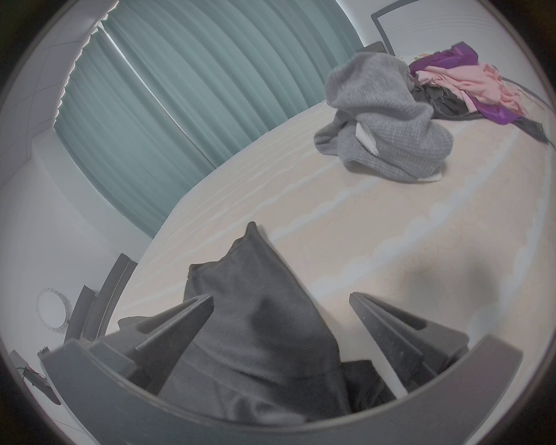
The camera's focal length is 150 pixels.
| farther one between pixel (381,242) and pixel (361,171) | Pixel (361,171) |
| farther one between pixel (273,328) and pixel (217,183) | Pixel (217,183) |
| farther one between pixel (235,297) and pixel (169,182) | Pixel (169,182) |
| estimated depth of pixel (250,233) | 179 mm |
